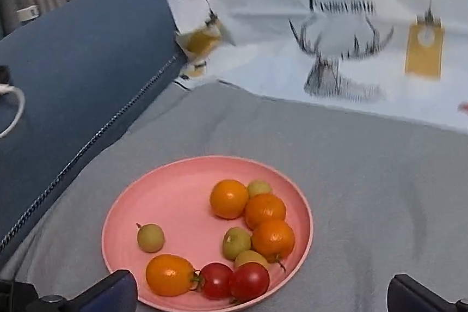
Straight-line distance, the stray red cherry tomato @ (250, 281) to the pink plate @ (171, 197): 157 mm.
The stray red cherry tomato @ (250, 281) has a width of 32 mm.
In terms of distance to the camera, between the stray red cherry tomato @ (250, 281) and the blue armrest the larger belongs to the blue armrest.
